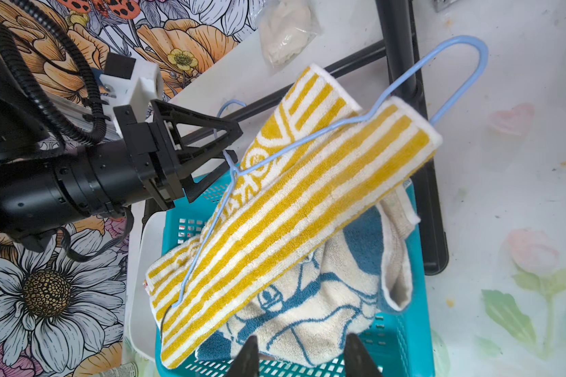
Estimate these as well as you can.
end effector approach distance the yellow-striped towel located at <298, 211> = 4 in
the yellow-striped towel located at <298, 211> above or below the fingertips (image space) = above
